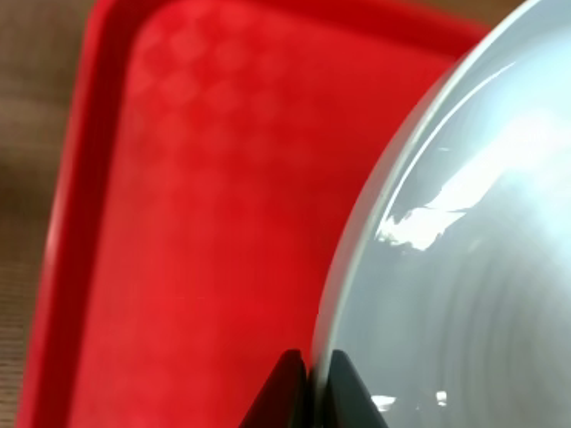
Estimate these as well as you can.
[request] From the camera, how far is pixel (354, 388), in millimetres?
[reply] 76 millimetres
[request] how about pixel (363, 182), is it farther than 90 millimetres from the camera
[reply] yes
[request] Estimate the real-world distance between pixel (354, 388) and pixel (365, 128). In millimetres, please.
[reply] 161 millimetres
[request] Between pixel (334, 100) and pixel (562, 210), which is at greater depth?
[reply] pixel (334, 100)
